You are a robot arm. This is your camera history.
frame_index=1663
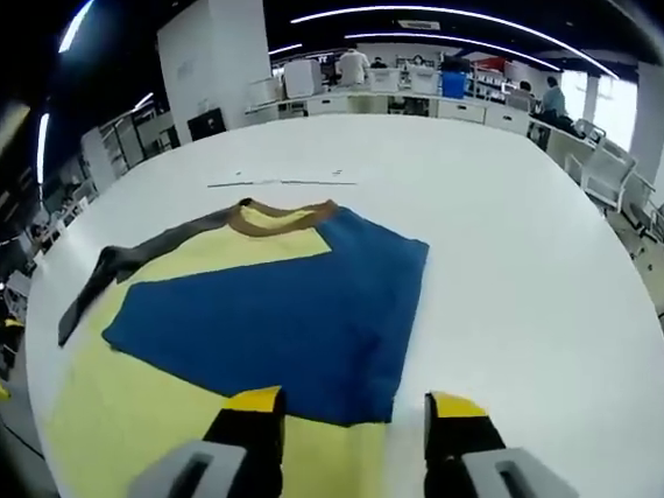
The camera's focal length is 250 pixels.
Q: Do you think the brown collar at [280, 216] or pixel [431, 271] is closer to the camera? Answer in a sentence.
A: Pixel [431, 271] is in front.
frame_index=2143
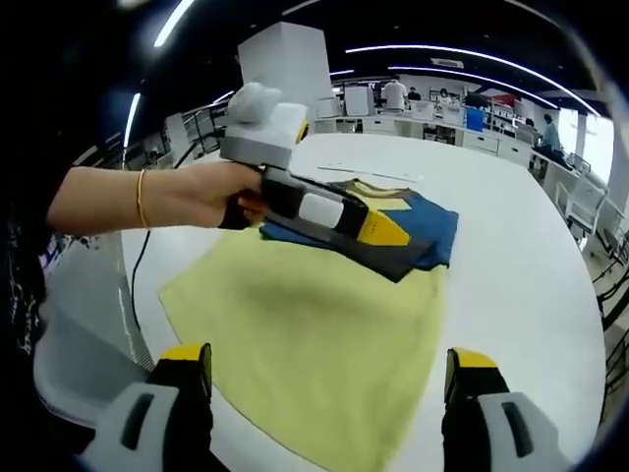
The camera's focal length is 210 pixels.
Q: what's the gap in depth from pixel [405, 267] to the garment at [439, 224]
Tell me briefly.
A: Close to 5.1 centimeters.
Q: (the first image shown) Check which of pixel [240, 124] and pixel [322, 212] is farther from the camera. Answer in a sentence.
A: Pixel [240, 124] is more distant.
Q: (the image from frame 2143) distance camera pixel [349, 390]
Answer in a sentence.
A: It's roughly 14.2 centimeters from the lens.
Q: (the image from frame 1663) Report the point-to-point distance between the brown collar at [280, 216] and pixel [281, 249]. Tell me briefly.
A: 6.3 centimeters
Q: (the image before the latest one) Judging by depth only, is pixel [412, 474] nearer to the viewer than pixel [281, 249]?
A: Yes
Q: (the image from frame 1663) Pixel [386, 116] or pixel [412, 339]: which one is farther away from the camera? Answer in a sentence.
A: The farther one is pixel [386, 116].
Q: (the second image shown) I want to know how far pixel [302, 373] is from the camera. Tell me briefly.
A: About 15.9 centimeters from the camera.
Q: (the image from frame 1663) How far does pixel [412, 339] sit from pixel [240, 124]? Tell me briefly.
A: Just about 294.6 centimeters.
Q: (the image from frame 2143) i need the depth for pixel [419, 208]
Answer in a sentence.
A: Pixel [419, 208] sits about 32.7 centimeters away.
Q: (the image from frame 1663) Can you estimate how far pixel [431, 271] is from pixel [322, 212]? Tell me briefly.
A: Estimated: 13.3 centimeters.
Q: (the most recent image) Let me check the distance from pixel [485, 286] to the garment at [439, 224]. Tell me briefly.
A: Best guess: 12.4 centimeters.
